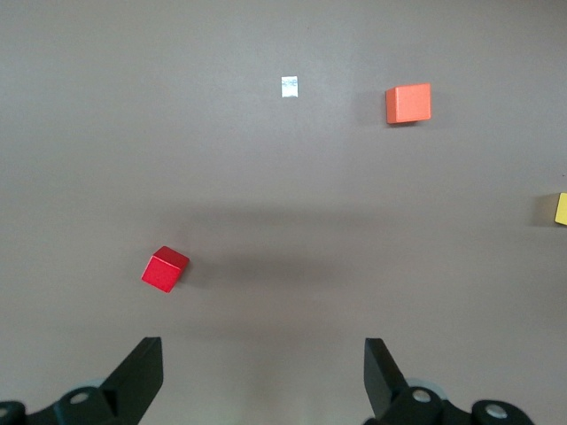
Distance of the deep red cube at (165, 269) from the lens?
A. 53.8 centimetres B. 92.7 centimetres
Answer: A
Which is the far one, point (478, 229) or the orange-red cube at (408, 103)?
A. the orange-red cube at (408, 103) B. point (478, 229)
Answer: B
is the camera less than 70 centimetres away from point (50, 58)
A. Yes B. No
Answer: A
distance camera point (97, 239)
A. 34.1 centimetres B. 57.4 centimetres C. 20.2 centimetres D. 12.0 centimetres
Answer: B
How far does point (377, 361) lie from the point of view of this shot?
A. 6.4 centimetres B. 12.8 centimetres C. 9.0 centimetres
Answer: B
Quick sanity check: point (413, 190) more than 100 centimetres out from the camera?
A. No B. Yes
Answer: A
